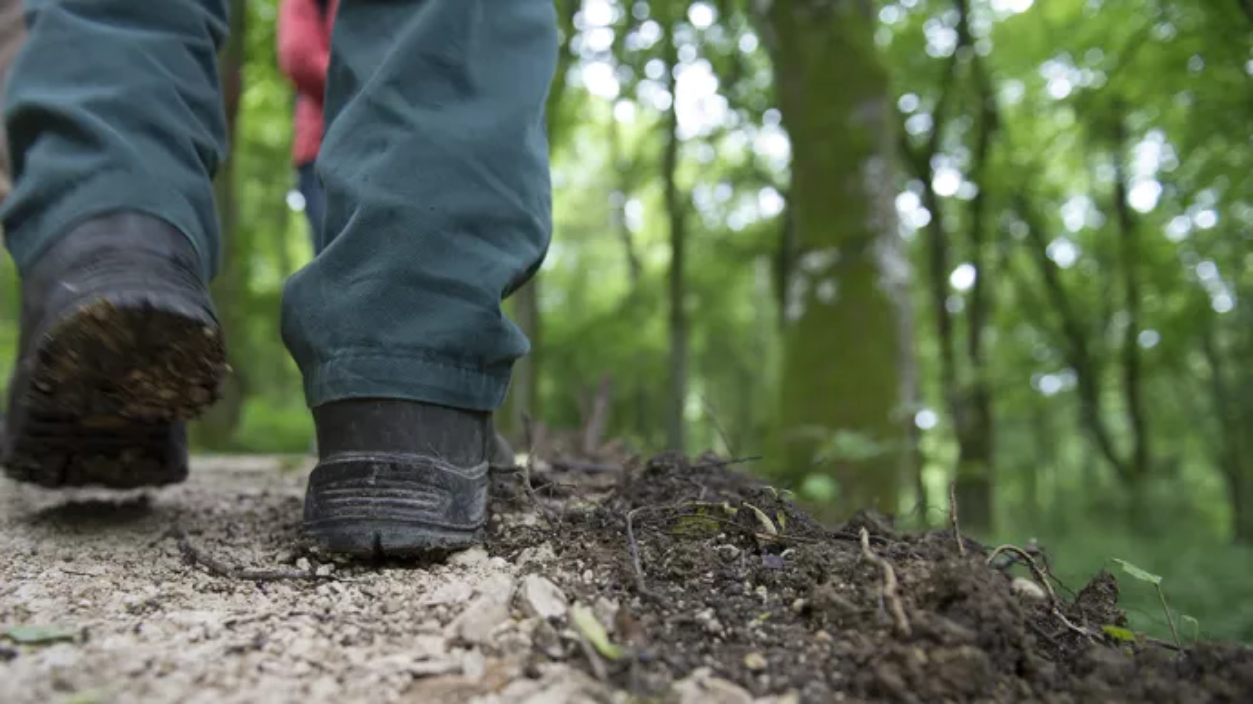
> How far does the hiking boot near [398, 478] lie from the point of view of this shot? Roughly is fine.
46 centimeters
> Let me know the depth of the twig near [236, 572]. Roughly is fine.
46 centimeters
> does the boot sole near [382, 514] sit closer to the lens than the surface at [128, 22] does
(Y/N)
Y
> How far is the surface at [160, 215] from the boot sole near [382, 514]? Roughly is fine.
19 centimeters
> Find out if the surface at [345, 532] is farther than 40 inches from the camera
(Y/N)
N
